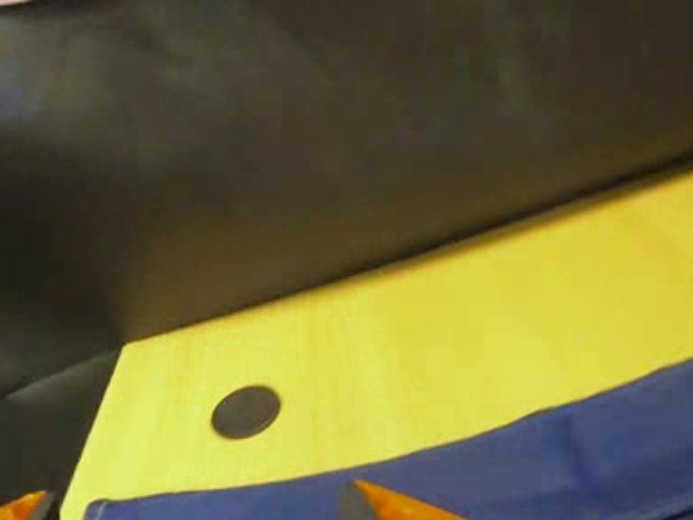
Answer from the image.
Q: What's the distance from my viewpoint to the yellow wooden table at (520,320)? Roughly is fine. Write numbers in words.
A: four hundred nineteen millimetres
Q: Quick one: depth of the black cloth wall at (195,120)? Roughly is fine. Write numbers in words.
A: four hundred nine millimetres
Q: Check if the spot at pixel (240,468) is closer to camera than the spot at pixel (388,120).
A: yes
